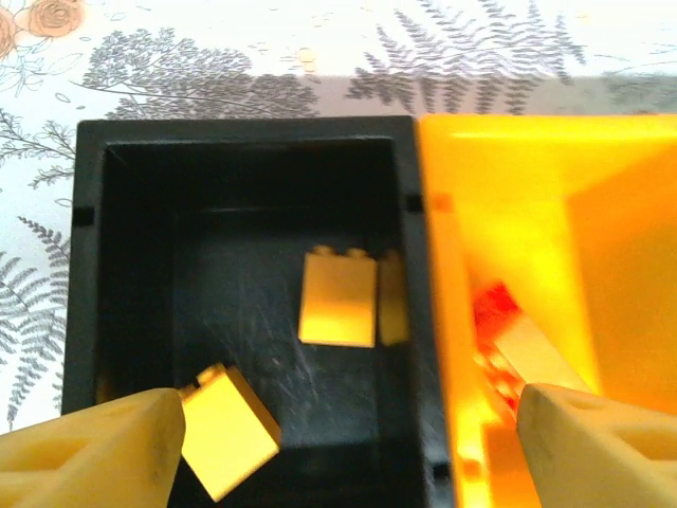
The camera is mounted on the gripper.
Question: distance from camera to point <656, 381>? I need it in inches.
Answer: It's about 7.4 in away.

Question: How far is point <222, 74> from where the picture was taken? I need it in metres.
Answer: The camera is 0.233 m from point <222, 74>.

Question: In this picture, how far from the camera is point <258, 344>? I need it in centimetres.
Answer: Estimated at 20.5 cm.

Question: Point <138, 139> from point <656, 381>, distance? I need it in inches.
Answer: It comes to 9.5 in.

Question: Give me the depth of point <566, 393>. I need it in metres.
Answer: It's roughly 0.083 m from the lens.

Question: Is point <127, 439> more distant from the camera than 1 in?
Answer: yes

